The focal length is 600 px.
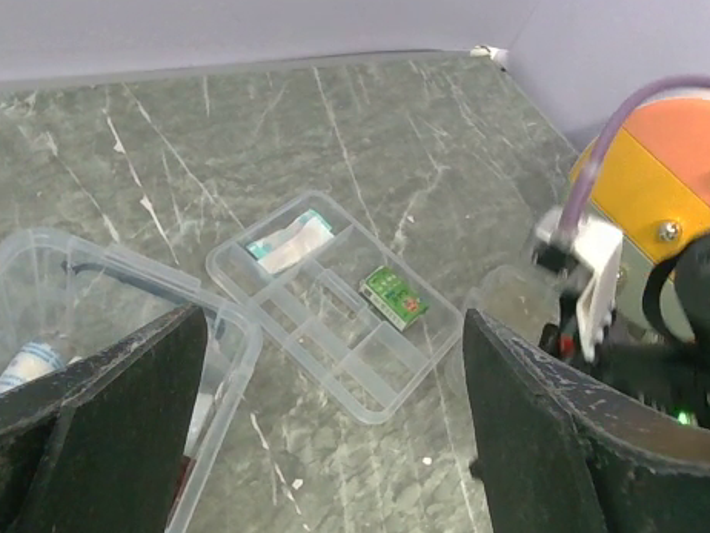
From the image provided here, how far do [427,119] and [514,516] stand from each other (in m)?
0.72

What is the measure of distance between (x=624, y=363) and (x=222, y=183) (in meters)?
0.41

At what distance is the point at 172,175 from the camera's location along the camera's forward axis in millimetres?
582

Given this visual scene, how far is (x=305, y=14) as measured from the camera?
0.72 metres

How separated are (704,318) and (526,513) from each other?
188 millimetres

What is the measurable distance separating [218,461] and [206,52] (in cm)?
47.4

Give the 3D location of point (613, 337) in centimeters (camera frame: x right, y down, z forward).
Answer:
(15.1, 4.1, 34.9)

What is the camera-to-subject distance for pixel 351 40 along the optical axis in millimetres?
800

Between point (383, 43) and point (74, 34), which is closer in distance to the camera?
point (74, 34)

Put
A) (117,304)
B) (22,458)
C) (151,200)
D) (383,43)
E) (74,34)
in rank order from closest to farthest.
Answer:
(22,458) < (117,304) < (151,200) < (74,34) < (383,43)

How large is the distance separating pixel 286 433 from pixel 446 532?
0.14 m

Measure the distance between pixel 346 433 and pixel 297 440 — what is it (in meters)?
0.04

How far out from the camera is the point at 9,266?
1.156 ft

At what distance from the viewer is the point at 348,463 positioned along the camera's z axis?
47.5 cm

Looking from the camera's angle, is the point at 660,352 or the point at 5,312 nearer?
the point at 660,352

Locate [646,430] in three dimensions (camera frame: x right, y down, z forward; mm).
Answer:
(39, 22, 79)

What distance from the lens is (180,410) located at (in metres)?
0.13

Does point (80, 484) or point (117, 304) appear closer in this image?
point (80, 484)

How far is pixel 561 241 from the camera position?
1.056 ft

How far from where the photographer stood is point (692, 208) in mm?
556

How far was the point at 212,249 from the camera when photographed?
1.794 ft

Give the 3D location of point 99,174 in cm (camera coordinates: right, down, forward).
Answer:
(-23.7, -8.5, 55.3)

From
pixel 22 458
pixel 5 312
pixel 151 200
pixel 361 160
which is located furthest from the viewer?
pixel 361 160
